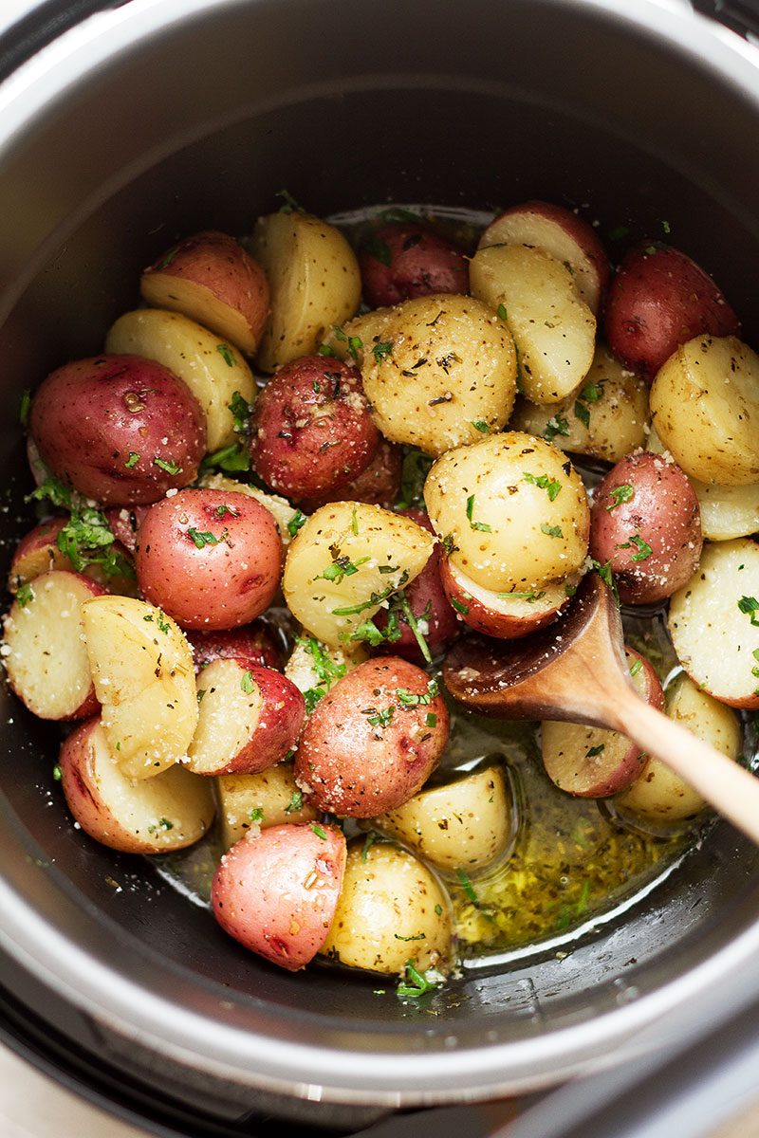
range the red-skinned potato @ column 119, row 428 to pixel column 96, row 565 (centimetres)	4.3
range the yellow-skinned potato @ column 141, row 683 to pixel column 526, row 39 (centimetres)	18.8
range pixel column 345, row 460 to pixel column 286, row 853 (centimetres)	10.7
